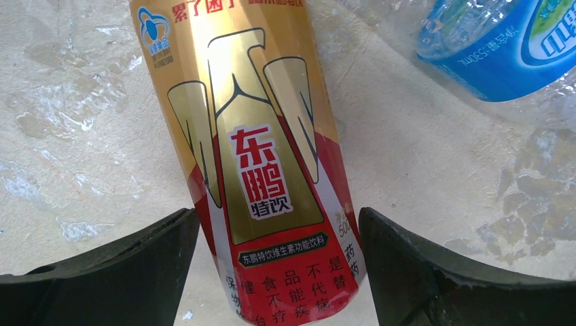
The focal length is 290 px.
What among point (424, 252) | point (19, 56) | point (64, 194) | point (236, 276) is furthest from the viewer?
point (64, 194)

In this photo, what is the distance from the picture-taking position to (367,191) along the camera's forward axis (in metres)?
0.185

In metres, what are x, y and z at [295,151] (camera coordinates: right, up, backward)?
(0.001, 0.005, -0.103)

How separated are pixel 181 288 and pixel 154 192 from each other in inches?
2.65

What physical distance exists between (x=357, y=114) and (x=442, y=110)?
5.3 centimetres

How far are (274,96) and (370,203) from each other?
117 millimetres

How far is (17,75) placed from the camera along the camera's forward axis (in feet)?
0.467

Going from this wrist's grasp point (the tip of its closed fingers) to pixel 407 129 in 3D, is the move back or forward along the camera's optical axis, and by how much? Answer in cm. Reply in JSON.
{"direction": "forward", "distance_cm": 2.7}

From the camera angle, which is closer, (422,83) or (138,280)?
(138,280)

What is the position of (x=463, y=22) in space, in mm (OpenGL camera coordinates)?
(68, 57, -114)

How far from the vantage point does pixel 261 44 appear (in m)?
0.092

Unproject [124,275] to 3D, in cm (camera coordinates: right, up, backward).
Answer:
(-4.7, -3.0, -8.1)

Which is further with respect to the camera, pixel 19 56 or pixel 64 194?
pixel 64 194

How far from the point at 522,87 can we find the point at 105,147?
204 millimetres

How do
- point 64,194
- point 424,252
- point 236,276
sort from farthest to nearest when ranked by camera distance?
point 64,194 → point 236,276 → point 424,252

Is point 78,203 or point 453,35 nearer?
point 453,35

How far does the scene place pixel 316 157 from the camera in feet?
0.350

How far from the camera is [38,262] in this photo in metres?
0.173

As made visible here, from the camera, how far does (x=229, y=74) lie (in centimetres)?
9.3

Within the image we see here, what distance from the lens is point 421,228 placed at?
0.653 feet

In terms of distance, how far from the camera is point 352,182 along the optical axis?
18.2 cm

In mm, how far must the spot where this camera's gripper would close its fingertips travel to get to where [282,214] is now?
40

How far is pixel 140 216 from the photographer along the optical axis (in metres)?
0.172

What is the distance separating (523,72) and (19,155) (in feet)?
0.800

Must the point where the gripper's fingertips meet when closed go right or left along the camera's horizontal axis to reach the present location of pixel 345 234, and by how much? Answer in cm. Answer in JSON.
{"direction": "right", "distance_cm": 2.9}

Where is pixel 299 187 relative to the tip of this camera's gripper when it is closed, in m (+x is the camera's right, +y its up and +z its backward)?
(0.010, 0.016, 0.042)

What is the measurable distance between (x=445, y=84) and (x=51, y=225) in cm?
24.3
